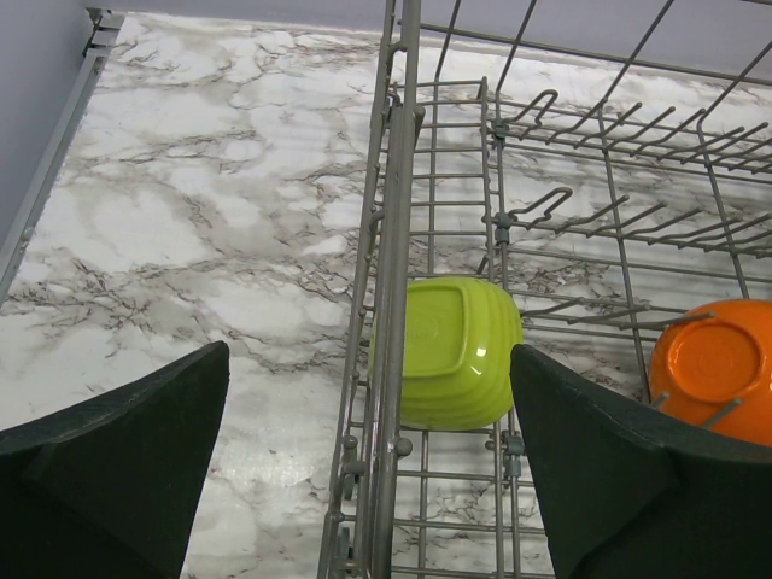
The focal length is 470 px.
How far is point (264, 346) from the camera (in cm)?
37.3
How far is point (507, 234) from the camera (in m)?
0.421
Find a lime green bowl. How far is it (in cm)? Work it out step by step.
Location: (462, 332)
Edge pixels: (458, 429), (466, 277)
Size in pixels = √((466 - 458)² + (429 - 277)²) = 152 px
True size ≈ 9.2 cm
Distance = focal length × true size / size in pixels = 470 × 9.2 / 152 = 28.4 cm
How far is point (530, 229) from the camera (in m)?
0.457
